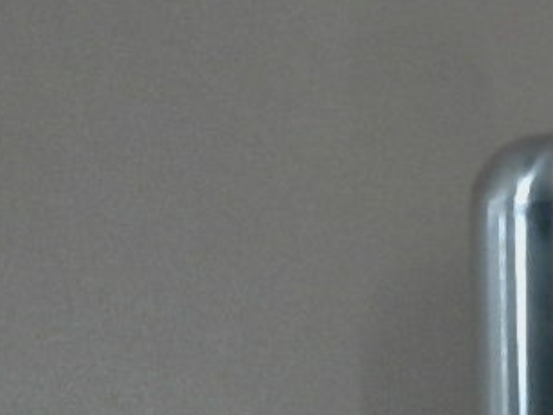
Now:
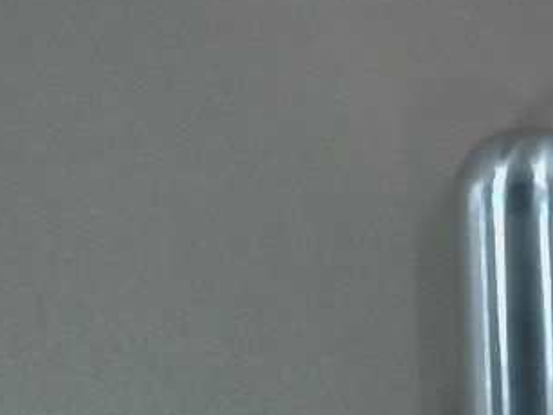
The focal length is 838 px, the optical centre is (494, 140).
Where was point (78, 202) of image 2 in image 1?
[108, 200]
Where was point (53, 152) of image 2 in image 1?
[88, 153]
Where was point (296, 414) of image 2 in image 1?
[298, 401]
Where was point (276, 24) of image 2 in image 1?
[298, 47]
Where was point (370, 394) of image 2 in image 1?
[367, 385]
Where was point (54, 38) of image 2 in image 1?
[95, 50]
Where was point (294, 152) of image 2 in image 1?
[309, 162]
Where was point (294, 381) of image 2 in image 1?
[298, 371]
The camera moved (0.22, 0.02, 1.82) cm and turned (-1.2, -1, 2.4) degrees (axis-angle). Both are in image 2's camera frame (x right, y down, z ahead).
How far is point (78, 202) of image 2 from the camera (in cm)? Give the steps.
Match in image 1: (108, 200)
Lens distortion: small
Without the rotation = (108, 200) rotated by (1.2, 1, -2.4) degrees = (129, 198)
Shift in x = 129 - 78 = 51 px
Pixels from centre = 129 - 494 = -365 px
Depth = (focal length × move right - pixels from centre × move ahead) / shift = (838 × 0.22 - (-365) × 1.82) / 51 = (184.36 - (-664.3)) / 51 = 848.66 / 51 = 16.6 cm
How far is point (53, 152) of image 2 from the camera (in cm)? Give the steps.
Match in image 1: (88, 153)
Lens distortion: small
Without the rotation = (88, 153) rotated by (1.2, 1, -2.4) degrees = (107, 152)
Shift in x = 107 - 53 = 54 px
Pixels from centre = 107 - 494 = -387 px
Depth = (focal length × move right - pixels from centre × move ahead) / shift = (838 × 0.22 - (-387) × 1.82) / 54 = (184.36 - (-704.34)) / 54 = 888.7 / 54 = 16.5 cm
